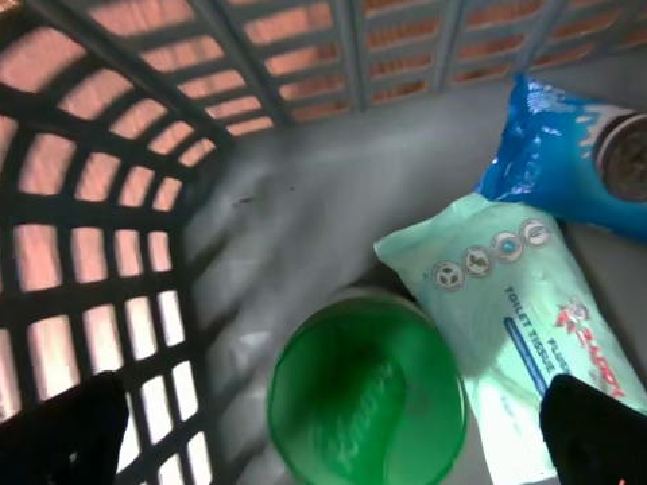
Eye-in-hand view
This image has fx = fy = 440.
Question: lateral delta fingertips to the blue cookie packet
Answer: right by 0.137 meters

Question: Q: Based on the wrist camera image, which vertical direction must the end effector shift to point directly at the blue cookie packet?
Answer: up

